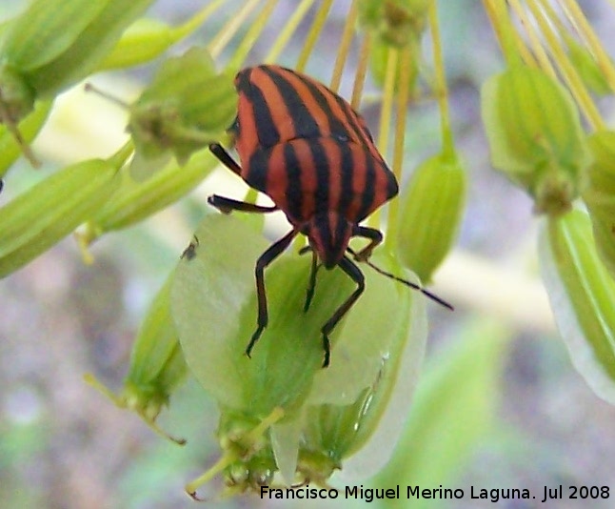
Camera-to-green seed pod located at column 371, row 407 range in cm? A rough figure will do. Return JSON.
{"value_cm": 6}
What's the range from the camera to the red and black striped insect in cm? A rough figure will do. Return JSON.
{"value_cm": 6}
Guess how far the spot at column 425, row 190 is from the lens. (in cm) A rough figure will do. Return JSON.
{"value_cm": 7}
How far does the spot at column 252, row 214 lie from the point of view of this shot in cm? A rough figure will do. Return JSON.
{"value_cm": 6}
In this picture, how far from the camera is the spot at column 231, row 244 in cm? A rough figure will do. Return JSON.
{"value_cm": 6}
